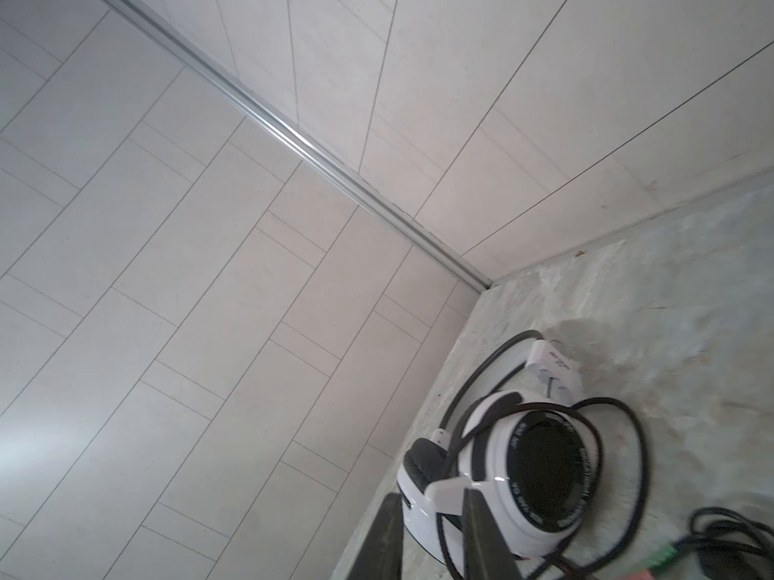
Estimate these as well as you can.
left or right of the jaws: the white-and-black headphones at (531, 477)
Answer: right
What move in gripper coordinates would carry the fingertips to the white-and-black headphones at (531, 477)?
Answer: right 0.062m, down 0.086m and forward 0.080m
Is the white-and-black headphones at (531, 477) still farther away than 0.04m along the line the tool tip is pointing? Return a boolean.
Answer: true
